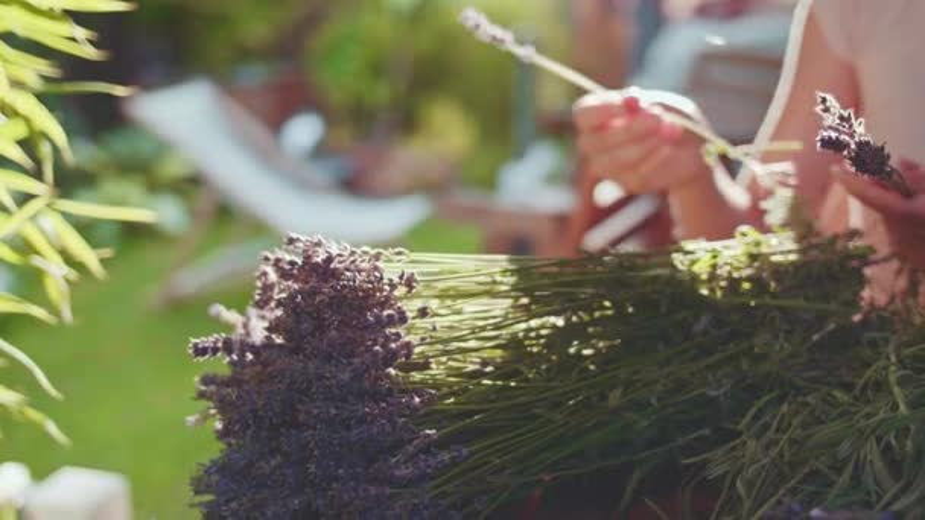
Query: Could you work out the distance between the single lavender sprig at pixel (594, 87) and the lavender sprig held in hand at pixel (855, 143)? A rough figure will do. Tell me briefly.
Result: Around 27 cm, point to point.
